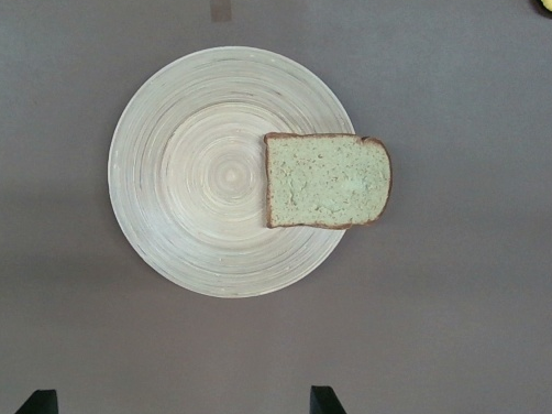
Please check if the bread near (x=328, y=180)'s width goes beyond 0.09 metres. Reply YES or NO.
YES
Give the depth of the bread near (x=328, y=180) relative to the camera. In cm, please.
49.6 centimetres
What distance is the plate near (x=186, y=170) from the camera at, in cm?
53.8 centimetres
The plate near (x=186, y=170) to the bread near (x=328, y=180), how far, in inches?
6.8 inches
